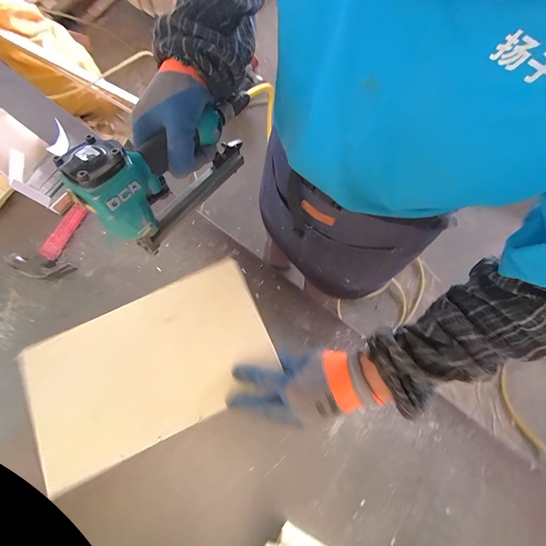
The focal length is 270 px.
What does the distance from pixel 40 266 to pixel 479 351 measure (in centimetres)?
74.5

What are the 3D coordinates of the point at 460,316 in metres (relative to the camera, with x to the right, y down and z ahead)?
(0.206, 0.048, 0.298)

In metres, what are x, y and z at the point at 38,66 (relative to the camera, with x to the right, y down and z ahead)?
(-1.016, -0.894, 1.170)

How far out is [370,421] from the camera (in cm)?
48.8

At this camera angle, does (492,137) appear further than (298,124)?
No

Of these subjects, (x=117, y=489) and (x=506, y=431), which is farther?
(x=506, y=431)

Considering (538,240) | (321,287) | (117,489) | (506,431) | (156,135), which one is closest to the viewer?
(538,240)

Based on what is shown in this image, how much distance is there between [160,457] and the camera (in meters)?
0.478

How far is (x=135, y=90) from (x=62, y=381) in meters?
1.719

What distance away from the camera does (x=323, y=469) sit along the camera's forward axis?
46.4cm

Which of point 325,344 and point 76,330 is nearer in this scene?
point 76,330

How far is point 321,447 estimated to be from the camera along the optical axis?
18.59 inches

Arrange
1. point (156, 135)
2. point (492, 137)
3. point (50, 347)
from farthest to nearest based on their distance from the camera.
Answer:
point (50, 347), point (156, 135), point (492, 137)

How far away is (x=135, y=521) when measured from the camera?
1.511 feet

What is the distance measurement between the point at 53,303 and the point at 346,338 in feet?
1.970

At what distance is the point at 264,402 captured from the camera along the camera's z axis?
0.360 metres

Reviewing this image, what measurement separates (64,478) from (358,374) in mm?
415

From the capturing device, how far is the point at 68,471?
1.195ft

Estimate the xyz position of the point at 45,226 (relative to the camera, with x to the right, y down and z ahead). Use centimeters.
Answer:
(-50.1, -10.3, 59.5)

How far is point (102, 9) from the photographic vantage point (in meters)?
1.766

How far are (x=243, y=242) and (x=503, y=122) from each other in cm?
125.8

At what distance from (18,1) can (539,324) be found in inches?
100.33

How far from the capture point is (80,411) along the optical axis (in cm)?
38.4
